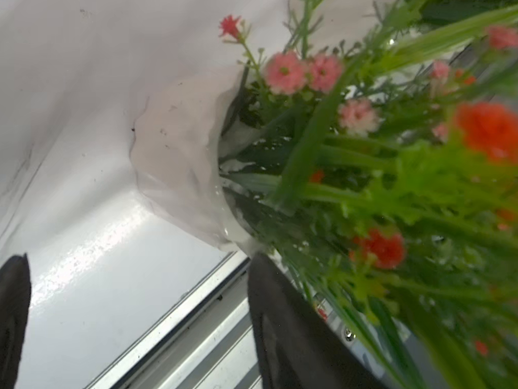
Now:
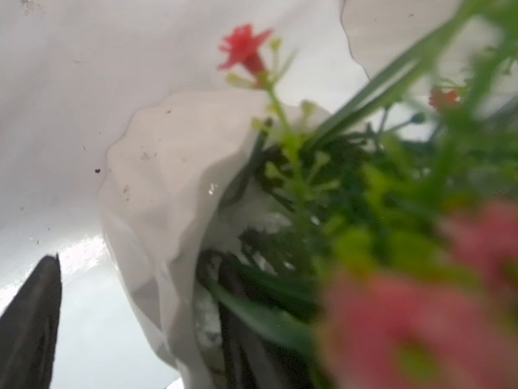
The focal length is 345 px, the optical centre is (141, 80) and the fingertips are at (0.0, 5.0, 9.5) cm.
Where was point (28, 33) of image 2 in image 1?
[85, 32]
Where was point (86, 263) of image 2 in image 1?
[127, 199]
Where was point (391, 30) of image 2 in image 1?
[322, 30]
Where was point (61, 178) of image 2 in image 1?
[109, 135]
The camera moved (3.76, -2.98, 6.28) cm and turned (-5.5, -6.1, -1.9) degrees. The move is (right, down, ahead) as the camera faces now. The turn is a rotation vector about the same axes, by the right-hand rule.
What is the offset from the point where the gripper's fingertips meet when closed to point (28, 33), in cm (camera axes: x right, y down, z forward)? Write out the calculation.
In image 1: (85, 32)
Lens distortion: small
Without the rotation = (85, 32) rotated by (5.5, 6.1, 1.9) degrees = (124, -3)
Disparity in x = 124 - 28 = 96 px
Pixels from centre = 124 - 141 = -17 px
Depth = (focal length · move right - pixels from centre · move ahead) / disparity = (345 · 3.76 - (-17) · 6.28) / 96 = (1297.2 - (-106.76)) / 96 = 1403.96 / 96 = 14.6 cm
Right of the camera = (x - centre x) · depth / focal length = (28 - 141) · 14.6 / 345 = -4.8 cm
Down from the camera = (y - centre y) · depth / focal length = (33 - 80) · 14.6 / 345 = -2.0 cm
Offset = (right, down, depth) - fingertips = (-4.8, -2.0, 14.6) - (0.0, 5.0, 9.5) = (-4.8, -7.0, 5.1) cm
Between the fingers? no
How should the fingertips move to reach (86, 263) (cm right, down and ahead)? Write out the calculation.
In image 1: (127, 199)
Lens distortion: small
Without the rotation = (127, 199) rotated by (5.5, 6.1, 1.9) degrees = (160, 163)
Disparity in y = 163 - 263 = -100 px
Pixels from centre = 163 - 80 = 83 px
Depth = (focal length · move down - pixels from centre · move ahead) / disparity = (345 · (-2.98) - 83 · 6.28) / (-100) = (-1028.1 - 521.24) / (-100) = -1549.34 / (-100) = 15.5 cm
Right of the camera ≈ -2.5 cm
Down from the camera ≈ 7.7 cm
Offset = (right, down, depth) - fingertips = (-2.5, 7.7, 15.5) - (0.0, 5.0, 9.5) = (-2.5, 2.7, 6.0) cm
Between the fingers? no
